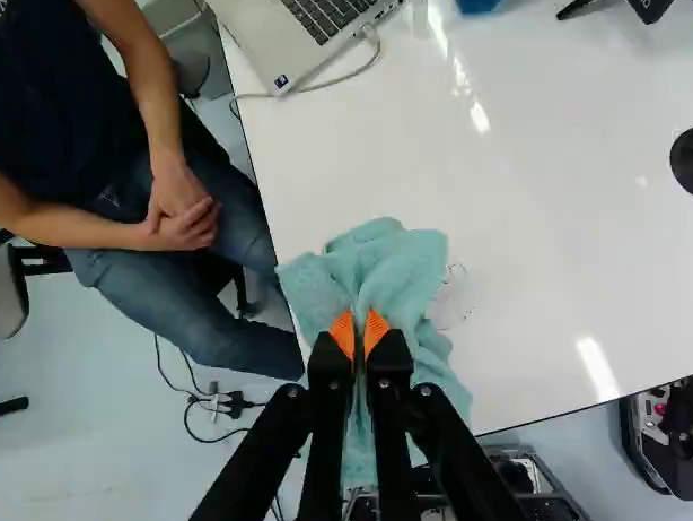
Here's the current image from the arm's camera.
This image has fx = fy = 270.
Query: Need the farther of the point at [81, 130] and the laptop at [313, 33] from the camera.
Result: It's the point at [81, 130].
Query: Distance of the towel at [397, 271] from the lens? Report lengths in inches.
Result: The towel at [397, 271] sits about 6.9 inches away.
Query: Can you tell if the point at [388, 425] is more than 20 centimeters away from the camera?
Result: no
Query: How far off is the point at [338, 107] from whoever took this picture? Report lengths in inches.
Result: Close to 15.6 inches.
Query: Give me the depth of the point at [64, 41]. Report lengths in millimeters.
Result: Roughly 461 millimeters from the viewpoint.
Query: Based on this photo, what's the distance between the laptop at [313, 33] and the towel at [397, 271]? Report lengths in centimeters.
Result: Roughly 43.2 centimeters.
